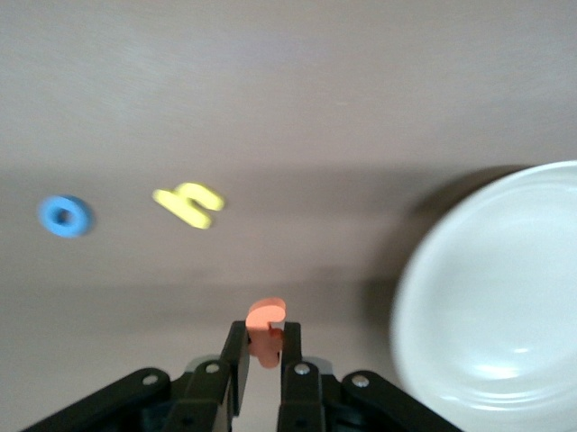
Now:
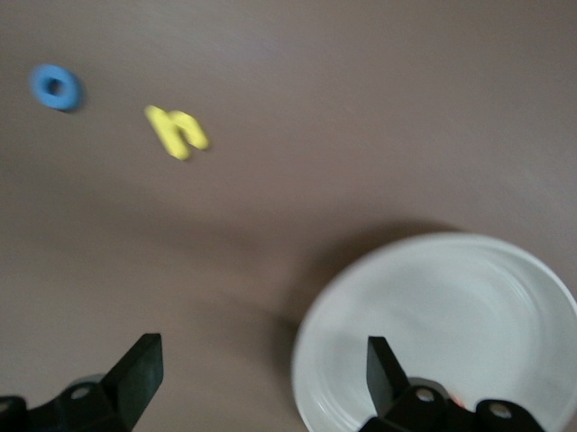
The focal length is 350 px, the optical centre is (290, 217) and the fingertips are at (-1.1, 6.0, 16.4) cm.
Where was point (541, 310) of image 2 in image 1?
out of view
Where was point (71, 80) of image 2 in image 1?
[75, 202]
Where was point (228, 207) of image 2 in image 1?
[270, 250]
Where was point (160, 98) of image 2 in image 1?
[162, 180]
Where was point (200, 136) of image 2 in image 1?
[214, 197]
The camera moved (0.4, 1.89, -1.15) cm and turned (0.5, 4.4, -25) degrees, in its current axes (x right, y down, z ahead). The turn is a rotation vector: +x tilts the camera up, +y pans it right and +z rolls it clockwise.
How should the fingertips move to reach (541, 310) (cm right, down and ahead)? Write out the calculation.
In image 1: out of view, so can't triangulate
Depth by eye: about 23.7 cm
Right of the camera: about 17.2 cm
Down from the camera: about 6.4 cm
Offset = (right, down, depth) - fingertips = (17.2, 6.4, 23.7) - (-1.1, 6.0, 16.4) = (18.3, 0.4, 7.3) cm
Is that point where the fingertips would close? no
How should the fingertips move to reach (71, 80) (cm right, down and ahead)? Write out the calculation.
In image 1: (75, 202)
Lens distortion: small
With the camera's turn undone = (75, 202) rotated by (-0.5, -4.4, 25) degrees = (65, 105)
Shift in y = 105 - 80 = 25 px
Pixels from centre = 105 - 217 = -112 px
Depth = (focal length * move down - pixels from centre * move ahead) / shift = (350 * 1.89 - (-112) * (-1.15)) / 25 = (661.5 - 128.8) / 25 = 532.7 / 25 = 21.3 cm
Right of the camera: about -13.5 cm
Down from the camera: about -8.5 cm
Offset = (right, down, depth) - fingertips = (-13.5, -8.5, 21.3) - (-1.1, 6.0, 16.4) = (-12.4, -14.5, 4.9) cm
Is that point where the fingertips would close? no
